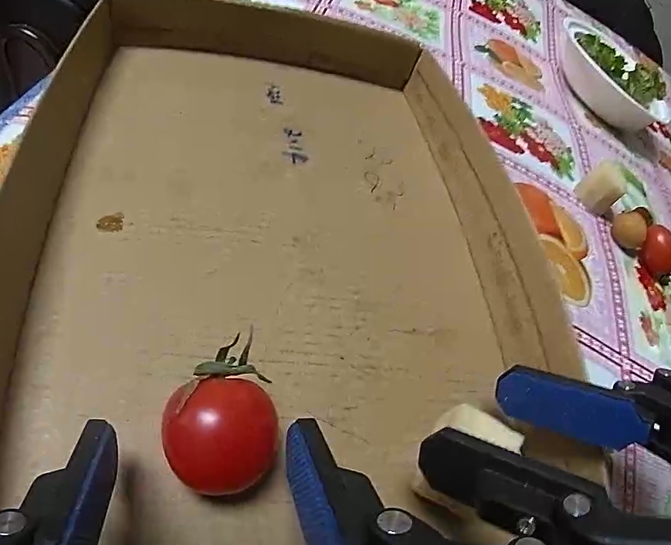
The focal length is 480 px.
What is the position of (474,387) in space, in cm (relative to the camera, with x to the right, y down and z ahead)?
(5.8, 4.4, 18.3)

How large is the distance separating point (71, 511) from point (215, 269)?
113 mm

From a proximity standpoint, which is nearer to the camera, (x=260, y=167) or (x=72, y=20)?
(x=260, y=167)

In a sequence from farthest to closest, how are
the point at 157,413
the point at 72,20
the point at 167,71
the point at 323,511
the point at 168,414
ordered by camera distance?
the point at 72,20 > the point at 167,71 > the point at 157,413 > the point at 168,414 > the point at 323,511

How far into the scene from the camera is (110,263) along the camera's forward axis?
0.158 metres

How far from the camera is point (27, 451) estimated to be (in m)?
0.112

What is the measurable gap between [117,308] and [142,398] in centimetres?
3.5

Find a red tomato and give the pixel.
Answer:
[221,436]

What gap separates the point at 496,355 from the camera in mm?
198

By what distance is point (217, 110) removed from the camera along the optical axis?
0.231 metres

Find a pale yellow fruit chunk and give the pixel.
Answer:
[476, 424]

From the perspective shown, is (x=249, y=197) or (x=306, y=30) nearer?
(x=249, y=197)

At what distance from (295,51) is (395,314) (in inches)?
7.26

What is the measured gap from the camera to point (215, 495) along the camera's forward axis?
0.415 feet

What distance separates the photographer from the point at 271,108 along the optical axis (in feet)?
0.805

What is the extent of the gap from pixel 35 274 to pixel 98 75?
134 mm

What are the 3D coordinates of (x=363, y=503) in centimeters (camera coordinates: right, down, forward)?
(0.8, 4.5, 8.6)

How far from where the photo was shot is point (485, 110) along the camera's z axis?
0.338 meters

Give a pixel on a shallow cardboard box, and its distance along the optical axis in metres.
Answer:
[456,127], 0.256 metres

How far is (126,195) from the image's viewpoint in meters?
0.180
